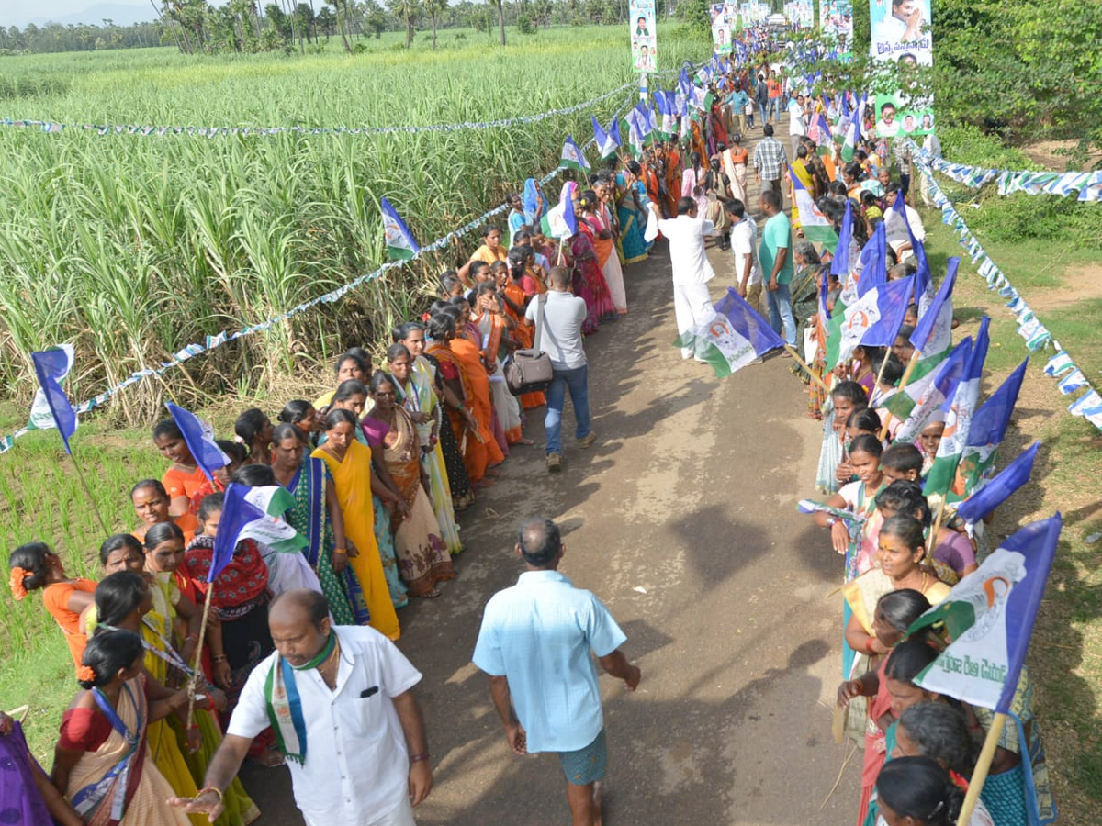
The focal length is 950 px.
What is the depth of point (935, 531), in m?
3.72
